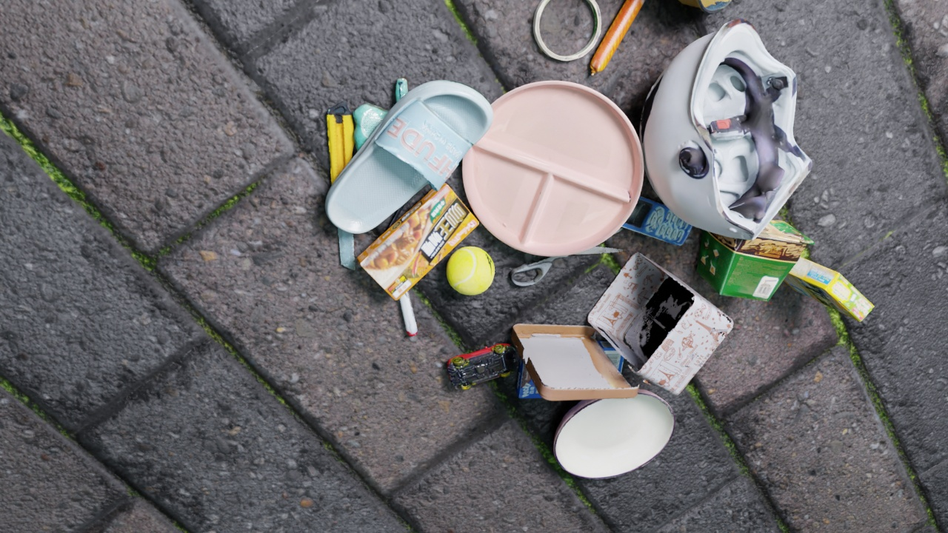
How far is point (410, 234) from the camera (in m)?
0.880
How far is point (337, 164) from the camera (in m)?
0.863
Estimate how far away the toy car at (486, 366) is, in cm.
98.8
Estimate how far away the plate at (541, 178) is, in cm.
87.2
